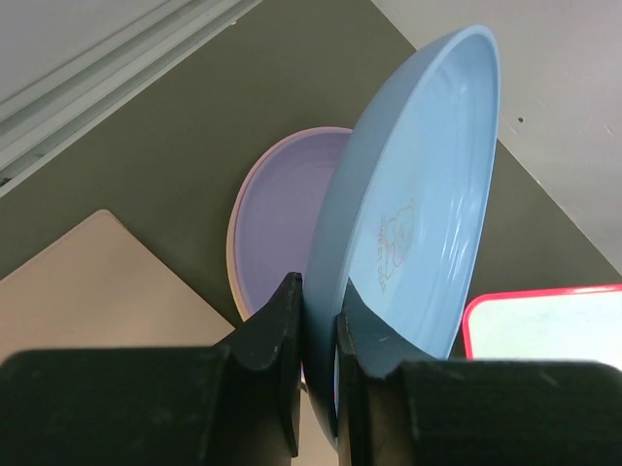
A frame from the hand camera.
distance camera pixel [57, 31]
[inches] The camera is 10.4 in from pixel [57, 31].
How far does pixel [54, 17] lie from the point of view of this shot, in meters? The camera is 0.255 m from pixel [54, 17].
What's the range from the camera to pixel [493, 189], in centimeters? It's about 44.1 cm away.
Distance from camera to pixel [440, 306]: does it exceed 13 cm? Yes
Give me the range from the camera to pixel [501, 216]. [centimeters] Its depth is about 43.5 cm.
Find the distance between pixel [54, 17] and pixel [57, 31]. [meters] ~0.011 m
